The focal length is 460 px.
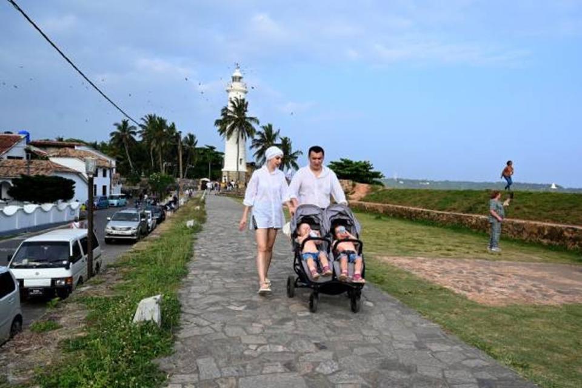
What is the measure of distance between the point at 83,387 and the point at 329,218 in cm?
360

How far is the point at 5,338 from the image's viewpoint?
6.84m

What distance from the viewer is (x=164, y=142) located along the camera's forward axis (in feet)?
252

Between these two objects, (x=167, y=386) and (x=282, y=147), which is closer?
(x=167, y=386)

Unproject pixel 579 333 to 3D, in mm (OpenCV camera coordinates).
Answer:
(3473, 1683, 5574)

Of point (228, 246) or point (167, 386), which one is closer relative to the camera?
point (167, 386)

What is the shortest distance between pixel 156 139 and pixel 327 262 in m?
74.9

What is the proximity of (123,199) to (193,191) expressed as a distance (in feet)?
54.3

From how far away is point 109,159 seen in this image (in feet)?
213

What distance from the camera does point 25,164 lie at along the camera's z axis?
41.8 meters

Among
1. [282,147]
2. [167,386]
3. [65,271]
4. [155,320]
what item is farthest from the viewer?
[282,147]

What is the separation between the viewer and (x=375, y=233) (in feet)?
56.1

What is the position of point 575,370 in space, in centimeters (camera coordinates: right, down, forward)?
(268, 167, 436)

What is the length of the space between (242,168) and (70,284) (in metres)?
61.8

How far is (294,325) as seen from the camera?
5.14 m

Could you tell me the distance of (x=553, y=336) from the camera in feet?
17.8

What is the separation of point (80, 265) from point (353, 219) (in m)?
7.97

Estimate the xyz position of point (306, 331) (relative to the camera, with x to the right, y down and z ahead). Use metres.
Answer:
(0.17, 1.48, 4.95)

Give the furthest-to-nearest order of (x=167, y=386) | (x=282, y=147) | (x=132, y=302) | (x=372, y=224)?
(x=282, y=147) → (x=372, y=224) → (x=132, y=302) → (x=167, y=386)

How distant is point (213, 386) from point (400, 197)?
2620 centimetres

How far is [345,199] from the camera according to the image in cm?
656

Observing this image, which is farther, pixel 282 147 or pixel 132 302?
pixel 282 147

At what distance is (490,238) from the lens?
13.3 meters
